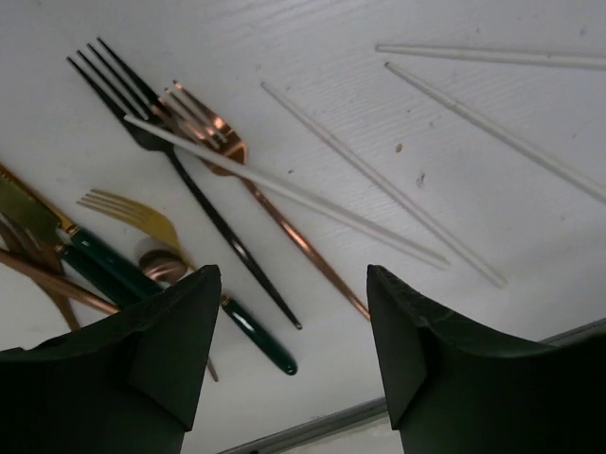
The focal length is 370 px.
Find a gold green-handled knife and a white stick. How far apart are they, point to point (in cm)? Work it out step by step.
Gold green-handled knife: at (93, 259), depth ≈ 23.0 cm
White stick: at (280, 186), depth ≈ 23.4 cm
Gap across the image ≈ 12.6 cm
Depth gap = 23.4 - 23.0 = 0.4 cm
Straight-line distance = √(gap across the image² + depth gap²) = √(12.6² + 0.4²) = 12.6 cm
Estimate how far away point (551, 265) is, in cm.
29.0
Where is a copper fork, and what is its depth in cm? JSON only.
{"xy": [194, 122], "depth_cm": 21.0}
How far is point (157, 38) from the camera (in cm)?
19.4
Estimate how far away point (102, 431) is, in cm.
6.8
